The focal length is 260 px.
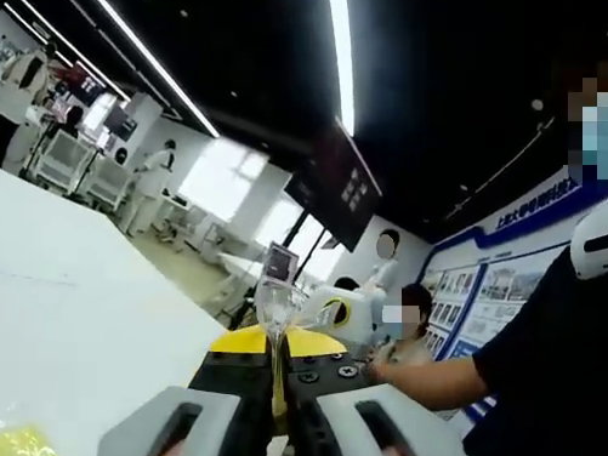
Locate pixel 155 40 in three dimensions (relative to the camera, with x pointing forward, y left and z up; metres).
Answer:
(2.751, 2.285, 2.954)

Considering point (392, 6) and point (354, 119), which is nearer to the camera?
point (392, 6)

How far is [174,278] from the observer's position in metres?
2.915

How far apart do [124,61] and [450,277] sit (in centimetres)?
709.6

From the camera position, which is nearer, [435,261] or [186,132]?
[435,261]

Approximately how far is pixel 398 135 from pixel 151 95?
5721mm

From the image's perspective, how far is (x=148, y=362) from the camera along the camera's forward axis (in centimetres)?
38.8

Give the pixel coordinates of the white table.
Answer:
(28, 315)

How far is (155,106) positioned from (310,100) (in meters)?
4.501

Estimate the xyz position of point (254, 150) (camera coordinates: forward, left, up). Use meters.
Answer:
(5.427, 1.086, 1.699)

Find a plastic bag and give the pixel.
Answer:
(274, 323)

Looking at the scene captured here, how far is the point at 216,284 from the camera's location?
3.894 meters

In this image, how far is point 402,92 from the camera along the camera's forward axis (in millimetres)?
2118

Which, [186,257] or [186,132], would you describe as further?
[186,132]

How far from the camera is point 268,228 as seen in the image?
196.65 inches

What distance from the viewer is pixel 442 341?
7.017 feet

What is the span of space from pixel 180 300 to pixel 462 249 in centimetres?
332.5

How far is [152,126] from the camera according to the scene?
5.355m

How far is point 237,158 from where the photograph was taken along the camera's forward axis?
17.559 ft
